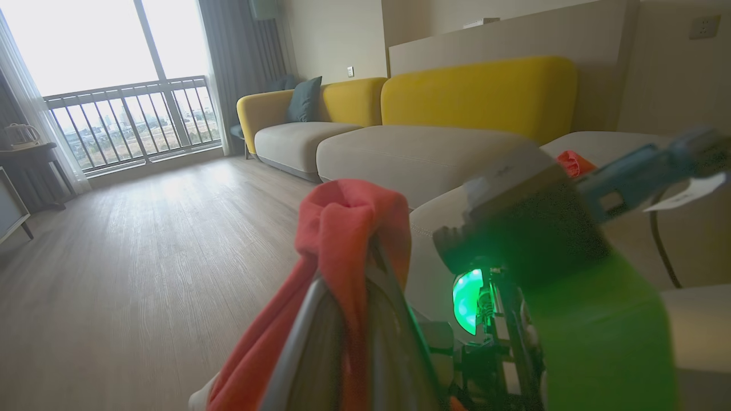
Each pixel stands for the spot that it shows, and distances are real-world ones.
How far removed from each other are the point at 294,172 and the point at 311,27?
1.665m

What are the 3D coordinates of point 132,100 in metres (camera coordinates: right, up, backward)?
(-2.426, 1.024, -2.861)

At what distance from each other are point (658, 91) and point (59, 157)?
4.193m

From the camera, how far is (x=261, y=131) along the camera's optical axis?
2519 mm

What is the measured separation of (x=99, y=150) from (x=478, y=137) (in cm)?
355.4

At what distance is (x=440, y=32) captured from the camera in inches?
77.89

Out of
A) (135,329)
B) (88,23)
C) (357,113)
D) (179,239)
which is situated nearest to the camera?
(135,329)

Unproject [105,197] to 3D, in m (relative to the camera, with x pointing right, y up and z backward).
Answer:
(-2.256, -0.002, -2.372)

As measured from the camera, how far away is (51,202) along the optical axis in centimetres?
226.0

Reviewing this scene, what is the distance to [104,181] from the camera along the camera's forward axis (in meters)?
2.714

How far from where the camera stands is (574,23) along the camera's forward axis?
3.772ft

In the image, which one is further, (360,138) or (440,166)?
(360,138)

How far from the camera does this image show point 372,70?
90.99 inches

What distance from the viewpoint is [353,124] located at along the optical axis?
2.054m

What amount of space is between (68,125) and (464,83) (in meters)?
3.569

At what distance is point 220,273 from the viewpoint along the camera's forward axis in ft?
3.759

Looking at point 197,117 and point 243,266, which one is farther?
point 197,117

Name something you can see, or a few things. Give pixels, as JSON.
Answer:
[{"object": "fabric", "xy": [349, 222]}]
